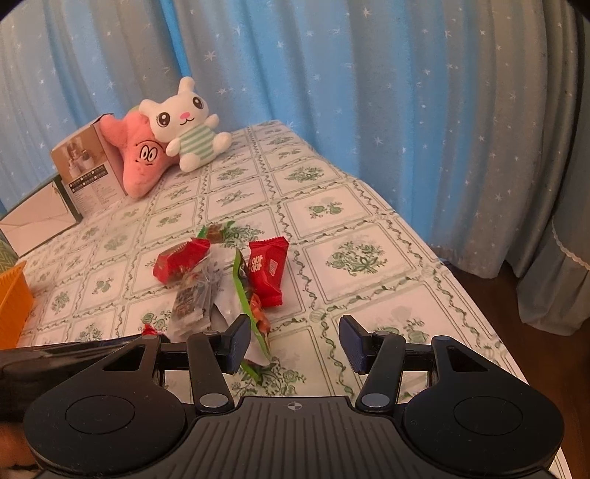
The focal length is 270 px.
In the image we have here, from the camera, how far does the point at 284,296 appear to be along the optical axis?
9.25 inches

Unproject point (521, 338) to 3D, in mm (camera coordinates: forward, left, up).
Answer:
(786, -908, -331)

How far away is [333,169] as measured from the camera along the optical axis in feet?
1.213

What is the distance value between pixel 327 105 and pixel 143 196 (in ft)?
1.726

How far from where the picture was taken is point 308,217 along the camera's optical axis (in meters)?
0.309

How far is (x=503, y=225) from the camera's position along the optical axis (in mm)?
821

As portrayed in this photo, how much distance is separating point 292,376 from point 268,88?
685 mm

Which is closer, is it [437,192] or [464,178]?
[464,178]

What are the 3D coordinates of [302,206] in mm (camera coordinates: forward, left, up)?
(327, -10, 59)

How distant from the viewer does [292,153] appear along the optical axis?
43.9 cm

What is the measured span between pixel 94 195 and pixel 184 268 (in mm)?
412

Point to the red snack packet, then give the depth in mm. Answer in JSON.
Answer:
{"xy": [266, 271], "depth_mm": 223}

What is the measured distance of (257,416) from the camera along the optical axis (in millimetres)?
53

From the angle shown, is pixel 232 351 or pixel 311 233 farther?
pixel 311 233

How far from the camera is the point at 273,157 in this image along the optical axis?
1.457ft

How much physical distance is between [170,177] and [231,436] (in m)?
0.555

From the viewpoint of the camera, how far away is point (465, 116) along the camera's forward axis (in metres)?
0.666
